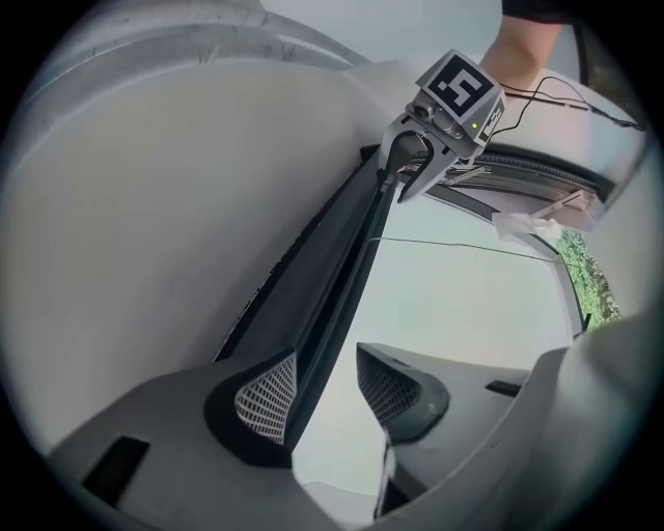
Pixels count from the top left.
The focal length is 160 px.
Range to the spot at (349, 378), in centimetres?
19.3 centimetres.
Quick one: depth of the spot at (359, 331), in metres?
0.231 metres.
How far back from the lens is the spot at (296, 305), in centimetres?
13.7 centimetres.
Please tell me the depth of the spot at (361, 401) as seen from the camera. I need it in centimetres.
17.3 centimetres.
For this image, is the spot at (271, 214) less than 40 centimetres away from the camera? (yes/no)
Yes.
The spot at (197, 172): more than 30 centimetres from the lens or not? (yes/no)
No.
